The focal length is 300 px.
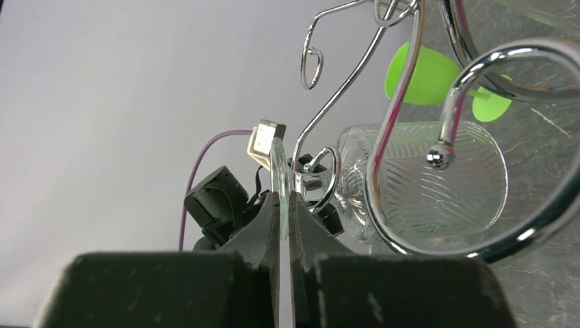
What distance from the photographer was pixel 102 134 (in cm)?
67.4

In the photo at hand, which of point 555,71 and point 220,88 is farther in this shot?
point 220,88

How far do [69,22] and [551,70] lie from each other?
35.40 inches

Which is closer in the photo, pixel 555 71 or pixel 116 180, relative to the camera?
pixel 555 71

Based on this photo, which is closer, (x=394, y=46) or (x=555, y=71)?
(x=555, y=71)

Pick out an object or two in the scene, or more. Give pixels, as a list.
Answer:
- clear wine glass [424,181]
- wine glass rack [453,109]

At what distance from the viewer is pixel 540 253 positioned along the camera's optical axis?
347 millimetres

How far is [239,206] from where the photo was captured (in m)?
0.373

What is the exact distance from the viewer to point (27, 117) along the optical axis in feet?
2.113

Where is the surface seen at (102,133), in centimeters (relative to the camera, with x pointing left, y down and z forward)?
(42.8, -7.3, 67.4)

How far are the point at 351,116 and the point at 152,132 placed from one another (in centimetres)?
50.2

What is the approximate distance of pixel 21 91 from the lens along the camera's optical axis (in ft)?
2.103

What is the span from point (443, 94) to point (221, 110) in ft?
1.619

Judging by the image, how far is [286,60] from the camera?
29.70 inches

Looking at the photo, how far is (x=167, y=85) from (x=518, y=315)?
2.494 ft

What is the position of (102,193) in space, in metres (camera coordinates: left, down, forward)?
(0.430, 0.066, 0.677)

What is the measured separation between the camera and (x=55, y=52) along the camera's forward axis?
2.137 feet

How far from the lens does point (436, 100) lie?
0.427 metres
